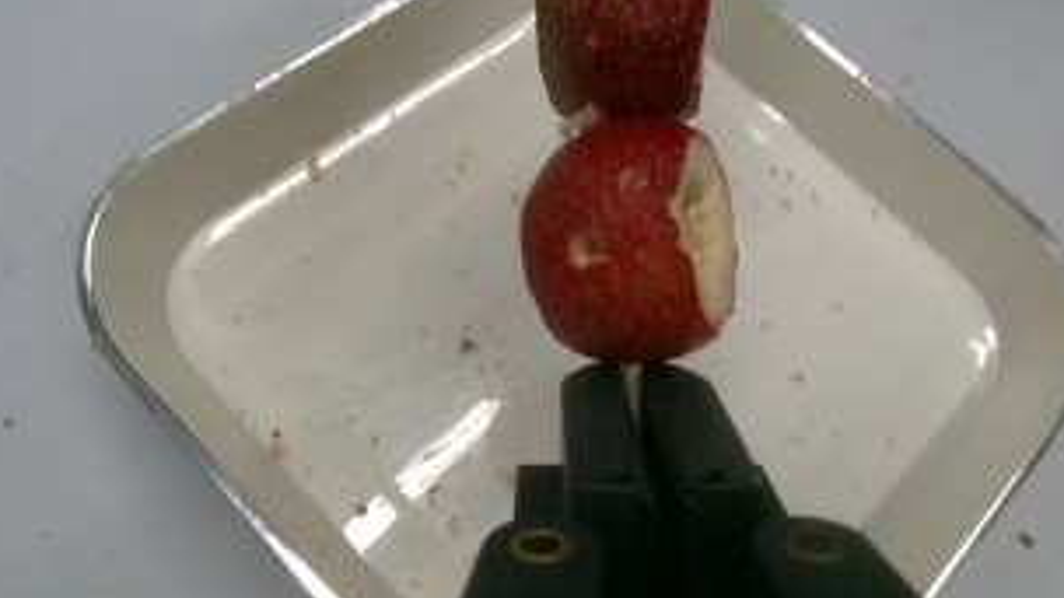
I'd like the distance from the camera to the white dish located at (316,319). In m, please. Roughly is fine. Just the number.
0.14
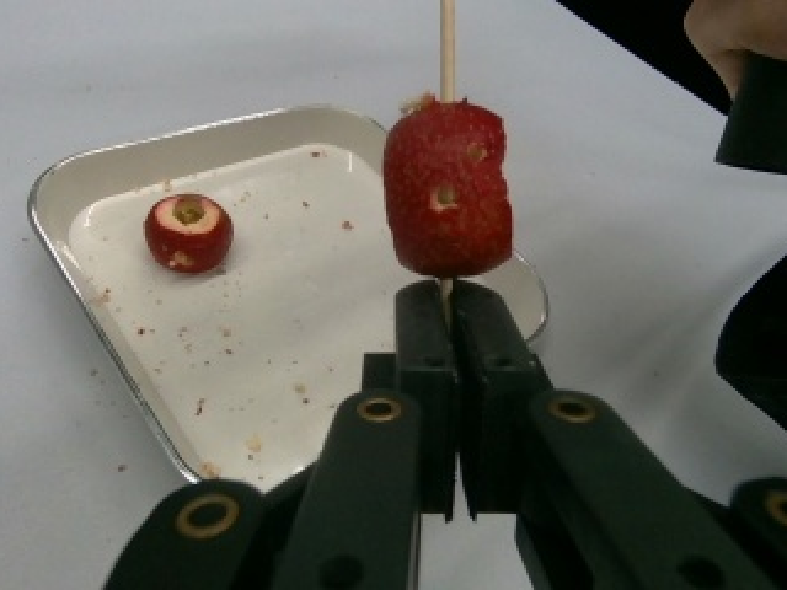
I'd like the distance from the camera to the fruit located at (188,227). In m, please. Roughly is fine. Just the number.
0.18
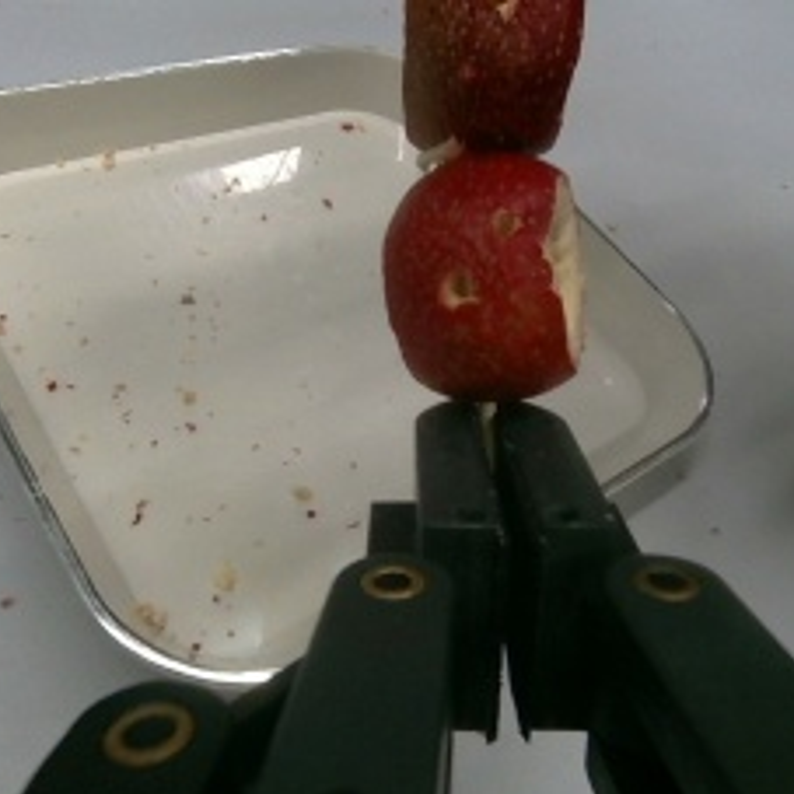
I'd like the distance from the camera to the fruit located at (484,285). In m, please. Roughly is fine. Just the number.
0.09
